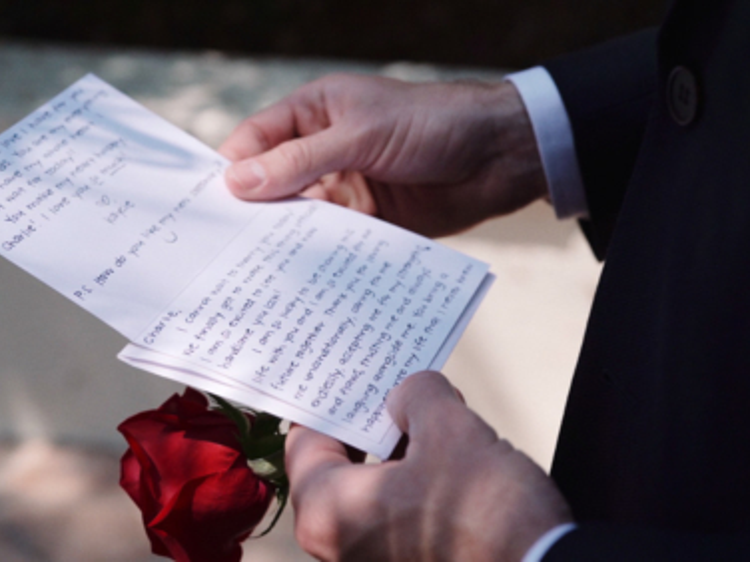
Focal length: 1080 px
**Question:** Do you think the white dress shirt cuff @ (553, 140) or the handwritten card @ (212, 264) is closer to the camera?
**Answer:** The handwritten card

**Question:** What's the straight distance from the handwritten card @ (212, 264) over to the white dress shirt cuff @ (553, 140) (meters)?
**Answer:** Around 0.202m

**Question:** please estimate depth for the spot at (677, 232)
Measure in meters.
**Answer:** Around 0.404m

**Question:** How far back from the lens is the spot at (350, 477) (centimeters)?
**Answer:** Around 41.3cm

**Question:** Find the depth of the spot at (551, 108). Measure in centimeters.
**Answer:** Around 56.4cm

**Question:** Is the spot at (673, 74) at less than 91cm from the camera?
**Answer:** Yes

